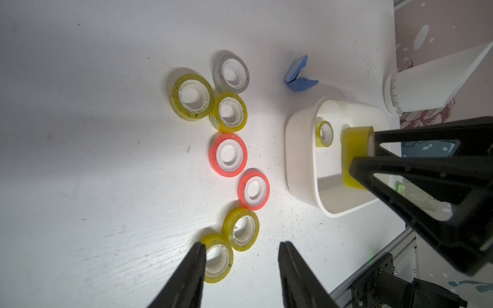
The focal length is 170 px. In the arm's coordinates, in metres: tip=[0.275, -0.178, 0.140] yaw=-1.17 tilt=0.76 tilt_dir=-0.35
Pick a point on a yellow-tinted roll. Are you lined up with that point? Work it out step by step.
Yellow-tinted roll: pixel (242, 239)
Spot straight below the gripper: (185, 202)
Gap right in the picture ~ 0.072 m
Gap up in the picture ~ -0.052 m
Picture right, in the arm's axes = (cos(yaw), sin(yaw)) = (cos(-1.17), sin(-1.17)) = (0.390, -0.921)
Picture up, in the arm's axes = (-sin(yaw), cos(yaw)) = (0.921, 0.390)
Move = gap right * picture right + gap up * picture up = 0.072 * (0.390, -0.921) + (-0.052) * (0.921, 0.390) = (-0.020, -0.087) m
New position = tip + move = (0.275, -0.178) + (-0.020, -0.087) = (0.255, -0.265) m
Distance to move = sqrt((-0.020)**2 + (-0.087)**2) = 0.089 m
Lined up (within 0.02 m)? 0.089 >= 0.02, so no
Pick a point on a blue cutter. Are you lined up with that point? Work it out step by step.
Blue cutter: pixel (302, 84)
Spot straight below the gripper: (185, 202)
Gap right in the picture ~ 0.178 m
Gap up in the picture ~ 0.164 m
Picture right, in the arm's axes = (cos(yaw), sin(yaw)) = (cos(-1.17), sin(-1.17)) = (0.390, -0.921)
Picture up, in the arm's axes = (-sin(yaw), cos(yaw)) = (0.921, 0.390)
Move = gap right * picture right + gap up * picture up = 0.178 * (0.390, -0.921) + 0.164 * (0.921, 0.390) = (0.220, -0.100) m
New position = tip + move = (0.275, -0.178) + (0.220, -0.100) = (0.495, -0.278) m
Distance to move = sqrt(0.220**2 + (-0.100)**2) = 0.242 m
Lined up (within 0.02 m)? 0.242 >= 0.02, so no
